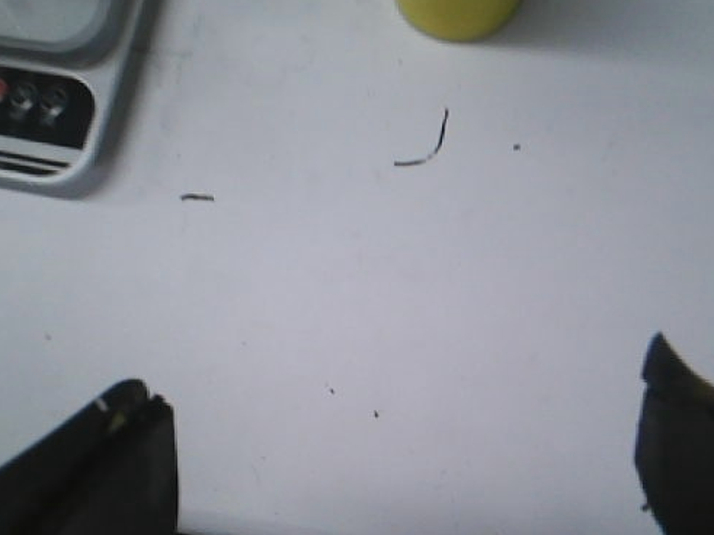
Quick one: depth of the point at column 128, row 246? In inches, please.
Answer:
about 13.0 in
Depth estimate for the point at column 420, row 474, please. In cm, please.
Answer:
about 29.3 cm
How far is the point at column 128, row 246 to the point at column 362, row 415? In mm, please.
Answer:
about 131 mm
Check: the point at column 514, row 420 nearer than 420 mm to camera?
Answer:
yes
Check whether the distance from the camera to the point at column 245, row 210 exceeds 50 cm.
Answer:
no
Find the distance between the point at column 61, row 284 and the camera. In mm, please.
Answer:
about 330 mm
